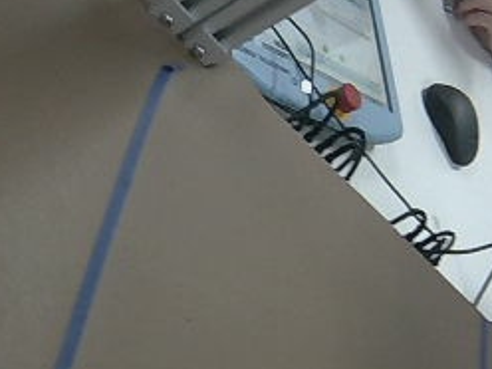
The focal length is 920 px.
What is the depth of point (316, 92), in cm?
84.6
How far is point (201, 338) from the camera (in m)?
0.534
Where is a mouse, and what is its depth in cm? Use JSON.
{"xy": [451, 110], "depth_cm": 100.7}
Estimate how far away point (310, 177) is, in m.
0.662
